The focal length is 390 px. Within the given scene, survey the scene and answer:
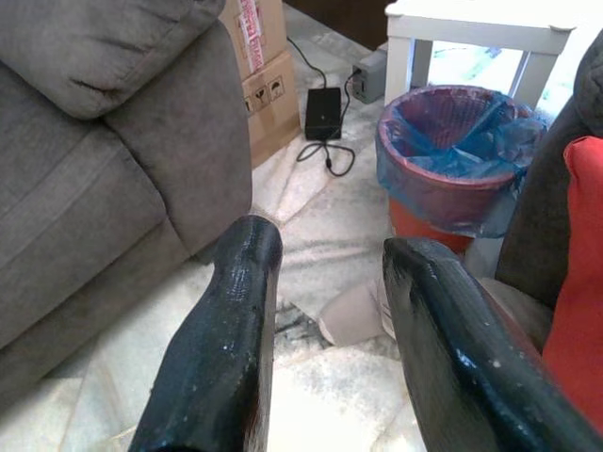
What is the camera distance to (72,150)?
49.2cm

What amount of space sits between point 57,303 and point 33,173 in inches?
8.04

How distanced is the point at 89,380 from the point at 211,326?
80.8cm

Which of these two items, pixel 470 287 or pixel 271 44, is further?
pixel 271 44

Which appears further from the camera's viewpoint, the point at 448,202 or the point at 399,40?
the point at 399,40

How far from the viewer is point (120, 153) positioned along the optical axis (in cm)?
52.7

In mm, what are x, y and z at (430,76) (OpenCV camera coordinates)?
(379, -446, 1152)

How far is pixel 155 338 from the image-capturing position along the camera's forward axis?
74.9 centimetres

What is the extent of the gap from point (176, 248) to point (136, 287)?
3.90 inches

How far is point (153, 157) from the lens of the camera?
22.58 inches

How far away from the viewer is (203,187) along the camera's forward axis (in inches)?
26.55

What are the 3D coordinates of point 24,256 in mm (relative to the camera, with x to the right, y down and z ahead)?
(-351, 40, 481)

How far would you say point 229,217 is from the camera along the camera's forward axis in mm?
766

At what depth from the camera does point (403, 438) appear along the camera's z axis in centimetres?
60.2

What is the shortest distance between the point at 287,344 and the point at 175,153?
15.44 inches

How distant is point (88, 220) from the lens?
1.706ft

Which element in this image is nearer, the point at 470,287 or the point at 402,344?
the point at 470,287
